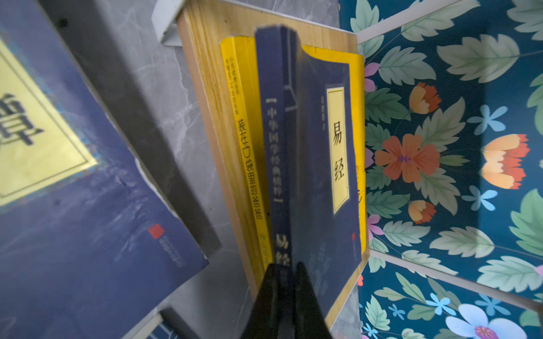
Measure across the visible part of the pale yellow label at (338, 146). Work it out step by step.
True size ≈ 8.8 cm
Edge pixels: (335, 87), (341, 205)
Size in the image = √((341 - 335)² + (205 - 87)²) = 118 px
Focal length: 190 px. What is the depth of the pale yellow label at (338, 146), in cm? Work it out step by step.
Distance from the camera = focal length × true size / size in the image = 190 × 8.8 / 118 = 14.2 cm
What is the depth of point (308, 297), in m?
0.070
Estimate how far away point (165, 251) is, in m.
0.107
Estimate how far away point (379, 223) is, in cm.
34.5
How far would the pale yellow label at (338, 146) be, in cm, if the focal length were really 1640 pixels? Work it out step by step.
Distance from the camera = focal length × true size / size in the image = 1640 × 8.8 / 118 = 122.3 cm
